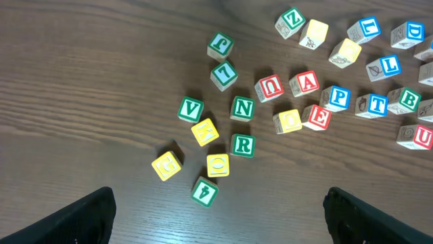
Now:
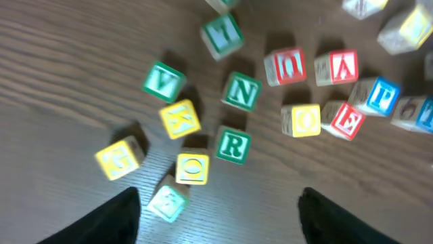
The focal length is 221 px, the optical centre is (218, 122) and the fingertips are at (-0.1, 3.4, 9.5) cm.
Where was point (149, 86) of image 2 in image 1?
[182, 113]
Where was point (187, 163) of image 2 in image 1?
[214, 161]
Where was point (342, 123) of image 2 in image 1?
[316, 118]
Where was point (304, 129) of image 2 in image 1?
[290, 126]
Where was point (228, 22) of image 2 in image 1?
[226, 66]
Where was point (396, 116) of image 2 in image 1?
[357, 109]
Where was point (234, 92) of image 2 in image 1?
[237, 109]
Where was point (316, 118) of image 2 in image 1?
[297, 118]
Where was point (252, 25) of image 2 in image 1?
[242, 65]
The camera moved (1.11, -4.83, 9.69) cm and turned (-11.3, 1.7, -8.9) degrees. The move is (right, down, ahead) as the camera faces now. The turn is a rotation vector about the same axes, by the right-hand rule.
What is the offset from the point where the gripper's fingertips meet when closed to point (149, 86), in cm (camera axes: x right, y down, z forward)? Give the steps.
Match in image 1: (182, 113)
Lens distortion: small
Corrected for the turn = (182, 113) rotated by (11.3, -1.7, 8.9) degrees = (179, 62)
Disparity in x = 179 − 149 = 30 px
Pixels from centre = 179 − 218 = -39 px
Depth = (focal length × move right − pixels from centre × move ahead) ÷ disparity = (221 × 1.11 − (-39) × 9.69) ÷ 30 = (245.31 − (-377.91)) ÷ 30 = 623.22 ÷ 30 = 20.8 cm
Right of the camera = (x − centre x) × depth ÷ focal length = (149 − 218) × 20.8 ÷ 221 = -6.5 cm
Down from the camera = (y − centre y) × depth ÷ focal length = (86 − 122) × 20.8 ÷ 221 = -3.4 cm
From the fingertips = (right, down, depth) − fingertips = (-6.5, -3.4, 20.8) − (-0.1, 3.4, 9.5) = (-6.4, -6.8, 11.3) cm
Would the fingertips close on that exact spot? no
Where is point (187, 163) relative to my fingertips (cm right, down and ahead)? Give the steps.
Match in image 1: (214, 161)
Lens distortion: small
Corrected for the turn = (214, 161) rotated by (11.3, -1.7, 8.9) degrees = (205, 116)
Disparity in y = 116 − 163 = -47 px
Pixels from centre = 116 − 122 = -6 px
Depth = (focal length × move down − pixels from centre × move ahead) ÷ disparity = (221 × (-4.83) − (-6) × 9.69) ÷ (-47) = (-1067.43 − (-58.14)) ÷ (-47) = -1009.29 ÷ (-47) = 21.5 cm
Right of the camera = (x − centre x) × depth ÷ focal length = (187 − 218) × 21.5 ÷ 221 = -3.0 cm
Down from the camera = (y − centre y) × depth ÷ focal length = (163 − 122) × 21.5 ÷ 221 = 4.0 cm
From the fingertips = (right, down, depth) − fingertips = (-3.0, 4.0, 21.5) − (-0.1, 3.4, 9.5) = (-2.9, 0.6, 12.0) cm
Would the fingertips close on that exact spot? no
